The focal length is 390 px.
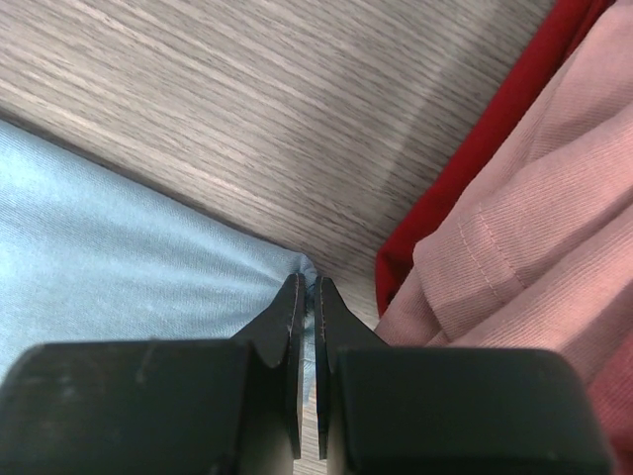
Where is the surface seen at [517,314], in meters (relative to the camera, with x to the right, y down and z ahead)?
(0.047, 0.018, 0.090)

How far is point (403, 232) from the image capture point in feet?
0.474

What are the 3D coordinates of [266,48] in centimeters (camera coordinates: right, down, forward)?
(-1.7, -6.0, 12.4)

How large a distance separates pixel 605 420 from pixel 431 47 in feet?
0.367

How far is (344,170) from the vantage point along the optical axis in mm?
139

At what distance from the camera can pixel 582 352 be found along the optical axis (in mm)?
82

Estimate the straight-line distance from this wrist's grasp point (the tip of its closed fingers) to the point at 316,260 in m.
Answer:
0.009

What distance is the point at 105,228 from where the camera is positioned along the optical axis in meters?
0.139

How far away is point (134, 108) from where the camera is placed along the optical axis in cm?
12.8

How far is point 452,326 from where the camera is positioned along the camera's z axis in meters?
0.105

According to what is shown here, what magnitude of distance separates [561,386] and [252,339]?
6.2 centimetres

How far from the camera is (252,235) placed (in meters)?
0.146

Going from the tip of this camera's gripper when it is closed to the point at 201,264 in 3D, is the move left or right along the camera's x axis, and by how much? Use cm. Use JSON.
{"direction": "left", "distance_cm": 4.1}

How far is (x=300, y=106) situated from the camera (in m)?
0.130

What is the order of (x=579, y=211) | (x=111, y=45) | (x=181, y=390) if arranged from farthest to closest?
(x=111, y=45) → (x=579, y=211) → (x=181, y=390)

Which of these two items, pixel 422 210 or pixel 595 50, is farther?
pixel 422 210

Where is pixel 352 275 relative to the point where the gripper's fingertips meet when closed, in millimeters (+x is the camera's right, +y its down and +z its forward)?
(17, -3, 5)

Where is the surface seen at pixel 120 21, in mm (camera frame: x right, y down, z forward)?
(-62, -67, 119)

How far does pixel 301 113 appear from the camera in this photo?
13.1 cm

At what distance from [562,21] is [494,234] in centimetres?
7.9

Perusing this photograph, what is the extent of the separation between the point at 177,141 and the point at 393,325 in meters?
0.095

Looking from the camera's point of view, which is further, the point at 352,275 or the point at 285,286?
the point at 352,275

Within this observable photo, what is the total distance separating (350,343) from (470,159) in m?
0.084

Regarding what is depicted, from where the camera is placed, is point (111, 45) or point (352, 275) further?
point (352, 275)

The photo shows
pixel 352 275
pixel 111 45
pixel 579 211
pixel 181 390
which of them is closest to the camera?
pixel 181 390

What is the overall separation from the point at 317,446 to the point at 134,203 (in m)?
0.105
